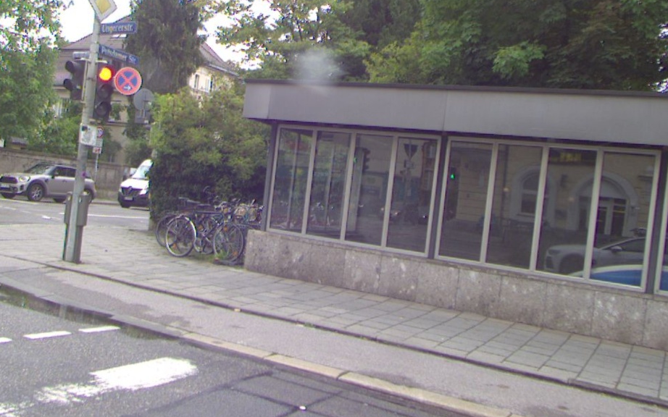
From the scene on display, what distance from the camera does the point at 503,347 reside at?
8.36 m

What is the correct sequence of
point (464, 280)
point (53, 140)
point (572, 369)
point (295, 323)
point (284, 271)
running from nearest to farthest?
point (572, 369), point (295, 323), point (464, 280), point (284, 271), point (53, 140)

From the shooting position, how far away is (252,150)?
16714 millimetres

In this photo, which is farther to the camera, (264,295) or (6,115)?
(6,115)

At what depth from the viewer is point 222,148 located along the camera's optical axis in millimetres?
17038

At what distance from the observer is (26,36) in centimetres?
3364

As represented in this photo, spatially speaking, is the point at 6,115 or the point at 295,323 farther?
the point at 6,115

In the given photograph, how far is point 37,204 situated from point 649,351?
21290 millimetres

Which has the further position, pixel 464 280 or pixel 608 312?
pixel 464 280

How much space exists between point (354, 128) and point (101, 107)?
3969 millimetres

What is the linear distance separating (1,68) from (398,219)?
964 inches

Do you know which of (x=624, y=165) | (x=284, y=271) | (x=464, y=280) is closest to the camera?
(x=464, y=280)

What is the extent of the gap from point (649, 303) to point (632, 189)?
4374 mm

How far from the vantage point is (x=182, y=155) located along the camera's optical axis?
1764 cm

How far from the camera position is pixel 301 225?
13670 mm

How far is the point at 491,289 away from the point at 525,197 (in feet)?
14.0

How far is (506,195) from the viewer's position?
1416 cm

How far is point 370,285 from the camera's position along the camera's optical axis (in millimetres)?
11003

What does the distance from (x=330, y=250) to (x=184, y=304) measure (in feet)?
10.5

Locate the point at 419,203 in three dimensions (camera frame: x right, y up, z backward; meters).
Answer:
(1.72, 0.10, -14.87)

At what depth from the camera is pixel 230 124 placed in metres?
17.1

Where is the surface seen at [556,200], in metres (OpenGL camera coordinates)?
(4.08, 0.14, -13.74)

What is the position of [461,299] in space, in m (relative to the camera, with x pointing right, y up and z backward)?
(1.78, -1.24, -10.40)
